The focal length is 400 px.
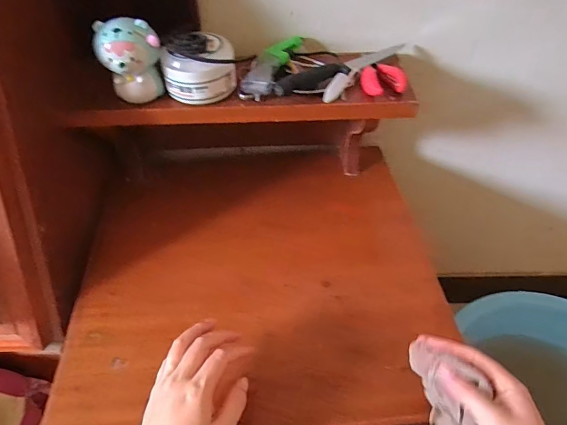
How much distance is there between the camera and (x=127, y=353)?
1.562 feet

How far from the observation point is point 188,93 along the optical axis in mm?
502

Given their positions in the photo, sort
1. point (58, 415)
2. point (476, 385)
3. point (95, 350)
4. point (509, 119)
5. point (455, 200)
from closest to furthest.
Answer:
point (476, 385)
point (58, 415)
point (95, 350)
point (509, 119)
point (455, 200)

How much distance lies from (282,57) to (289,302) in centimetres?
33.1

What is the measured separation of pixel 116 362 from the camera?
1.528ft

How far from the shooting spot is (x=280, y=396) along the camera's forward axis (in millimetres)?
445

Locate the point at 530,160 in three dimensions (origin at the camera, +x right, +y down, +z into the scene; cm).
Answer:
(54.9, -11.6, 91.0)

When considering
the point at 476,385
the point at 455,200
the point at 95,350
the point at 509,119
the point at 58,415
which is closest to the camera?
the point at 476,385

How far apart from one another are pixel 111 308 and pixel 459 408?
0.410 meters

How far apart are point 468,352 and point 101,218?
1.662ft

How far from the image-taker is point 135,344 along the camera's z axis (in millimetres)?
486

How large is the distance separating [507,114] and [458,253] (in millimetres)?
355

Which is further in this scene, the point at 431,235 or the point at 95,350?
the point at 431,235

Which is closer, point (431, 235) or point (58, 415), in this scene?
point (58, 415)

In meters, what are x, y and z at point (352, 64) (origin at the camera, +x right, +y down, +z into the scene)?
(0.092, -0.199, 0.544)

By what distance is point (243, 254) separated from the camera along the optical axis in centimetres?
58.0

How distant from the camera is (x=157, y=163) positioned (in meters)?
0.678

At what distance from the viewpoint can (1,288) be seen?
479 mm

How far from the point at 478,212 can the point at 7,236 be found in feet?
3.130

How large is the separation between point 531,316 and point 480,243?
39.3 centimetres

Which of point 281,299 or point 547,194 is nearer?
point 281,299

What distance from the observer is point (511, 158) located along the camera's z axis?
3.020 ft

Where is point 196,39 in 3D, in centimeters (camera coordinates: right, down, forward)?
(-10.5, -20.8, 48.2)
